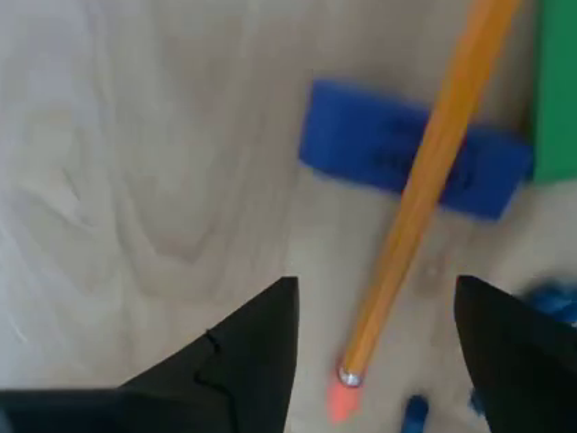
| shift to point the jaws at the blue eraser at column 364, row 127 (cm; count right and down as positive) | -0.4, -4.1 |
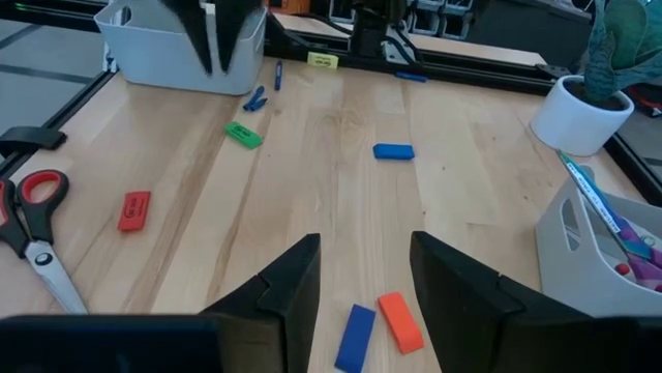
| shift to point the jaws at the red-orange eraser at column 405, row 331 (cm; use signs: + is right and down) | +4.7, +14.3 |
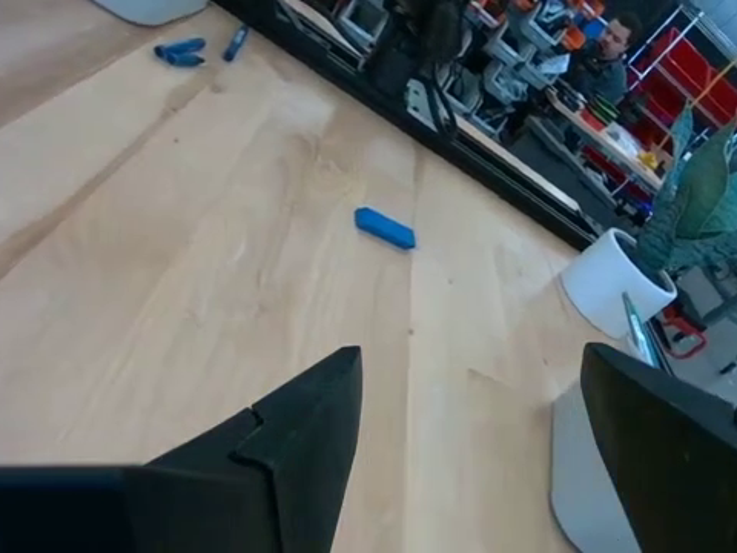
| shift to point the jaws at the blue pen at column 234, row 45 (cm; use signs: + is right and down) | -17.3, -9.5 |
